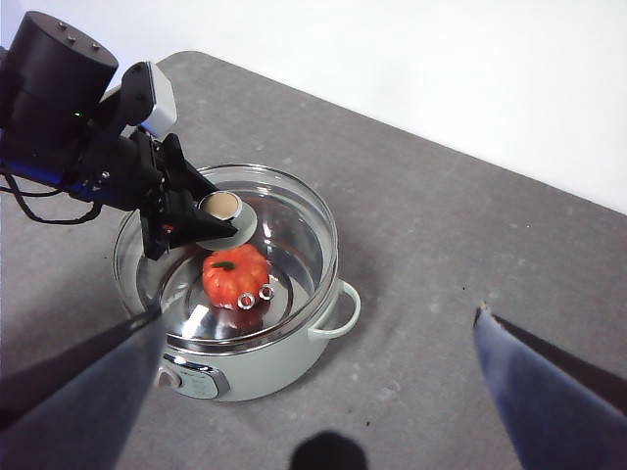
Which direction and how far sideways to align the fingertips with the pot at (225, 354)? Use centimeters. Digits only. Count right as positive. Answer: -8.8
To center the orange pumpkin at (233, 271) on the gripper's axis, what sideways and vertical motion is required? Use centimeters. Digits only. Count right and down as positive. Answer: [-10.0, 15.3]
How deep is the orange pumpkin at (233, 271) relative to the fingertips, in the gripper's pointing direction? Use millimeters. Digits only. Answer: 344
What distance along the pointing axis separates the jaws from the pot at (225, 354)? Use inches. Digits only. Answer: 9.0
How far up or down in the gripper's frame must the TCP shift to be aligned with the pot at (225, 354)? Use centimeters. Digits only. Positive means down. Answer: 18.3
